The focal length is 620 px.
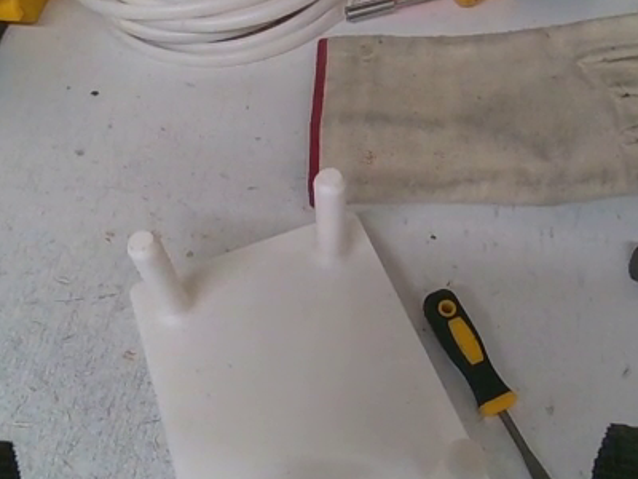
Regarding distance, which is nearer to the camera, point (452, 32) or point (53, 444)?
point (53, 444)

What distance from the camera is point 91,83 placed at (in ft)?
1.286

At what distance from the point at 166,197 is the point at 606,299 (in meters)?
0.233

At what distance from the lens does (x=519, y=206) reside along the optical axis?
33.4 centimetres

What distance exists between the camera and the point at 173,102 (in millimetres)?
381

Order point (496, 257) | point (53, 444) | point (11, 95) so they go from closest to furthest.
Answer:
1. point (53, 444)
2. point (496, 257)
3. point (11, 95)

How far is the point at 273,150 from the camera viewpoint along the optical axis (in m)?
0.359

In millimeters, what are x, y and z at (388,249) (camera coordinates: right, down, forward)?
(35, 5, 322)

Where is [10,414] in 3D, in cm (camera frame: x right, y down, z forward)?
(-14.4, 8.1, 27.9)

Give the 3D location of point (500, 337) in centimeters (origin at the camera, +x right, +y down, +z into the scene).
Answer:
(8.5, 4.6, 29.6)

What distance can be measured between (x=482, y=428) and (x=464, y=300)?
62 mm

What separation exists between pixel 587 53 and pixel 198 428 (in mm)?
304

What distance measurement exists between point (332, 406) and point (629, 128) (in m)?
0.213

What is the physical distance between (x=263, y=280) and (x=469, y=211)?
0.116 meters

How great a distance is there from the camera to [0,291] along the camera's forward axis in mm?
314

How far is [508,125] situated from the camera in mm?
340

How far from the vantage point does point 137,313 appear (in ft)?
0.995

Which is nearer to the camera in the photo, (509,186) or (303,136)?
(509,186)

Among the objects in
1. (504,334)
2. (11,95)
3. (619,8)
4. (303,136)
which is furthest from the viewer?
(619,8)

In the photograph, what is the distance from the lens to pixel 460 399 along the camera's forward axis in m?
0.280

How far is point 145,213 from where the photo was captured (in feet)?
1.110

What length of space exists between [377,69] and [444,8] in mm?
83
